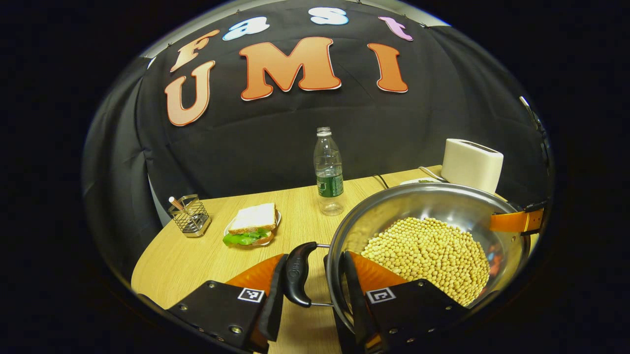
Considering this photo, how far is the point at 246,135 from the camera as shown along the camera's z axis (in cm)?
50.4

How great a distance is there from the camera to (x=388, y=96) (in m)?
0.458

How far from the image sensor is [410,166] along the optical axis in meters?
0.595

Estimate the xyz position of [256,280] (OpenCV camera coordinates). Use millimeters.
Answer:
(-40, 78, 78)

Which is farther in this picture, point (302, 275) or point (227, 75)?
point (227, 75)

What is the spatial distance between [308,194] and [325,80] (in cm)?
43.5

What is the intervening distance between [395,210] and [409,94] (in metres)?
0.573

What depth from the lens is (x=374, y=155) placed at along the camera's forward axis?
561 millimetres

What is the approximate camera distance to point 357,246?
0.533 feet

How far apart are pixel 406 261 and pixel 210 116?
700mm

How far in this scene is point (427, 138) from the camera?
21.42 inches

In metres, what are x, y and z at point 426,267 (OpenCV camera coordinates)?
(0.128, 0.115, 0.115)

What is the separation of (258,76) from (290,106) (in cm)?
18.3

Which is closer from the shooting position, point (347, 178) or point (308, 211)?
point (308, 211)

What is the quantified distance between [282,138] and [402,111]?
48.0 cm

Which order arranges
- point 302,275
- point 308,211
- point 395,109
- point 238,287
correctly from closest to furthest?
1. point 238,287
2. point 302,275
3. point 308,211
4. point 395,109

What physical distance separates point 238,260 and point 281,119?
1.590ft

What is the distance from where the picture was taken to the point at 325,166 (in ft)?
1.015

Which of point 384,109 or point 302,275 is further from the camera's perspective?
point 384,109

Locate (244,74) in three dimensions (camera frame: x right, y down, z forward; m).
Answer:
(-0.251, -0.421, 0.395)

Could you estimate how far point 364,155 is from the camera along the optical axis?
0.558 meters

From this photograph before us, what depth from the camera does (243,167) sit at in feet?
1.851

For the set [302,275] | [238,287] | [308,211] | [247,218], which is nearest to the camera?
[238,287]
